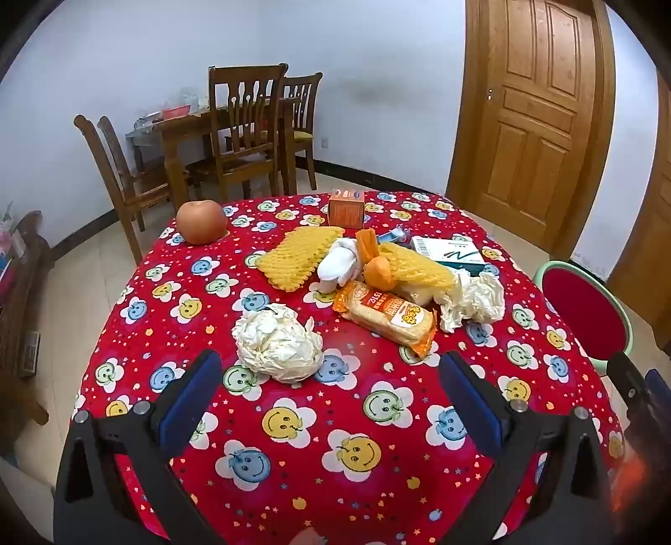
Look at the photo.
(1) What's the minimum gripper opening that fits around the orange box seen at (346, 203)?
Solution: 4.9 centimeters
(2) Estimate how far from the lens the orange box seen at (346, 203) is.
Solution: 34.1 centimeters
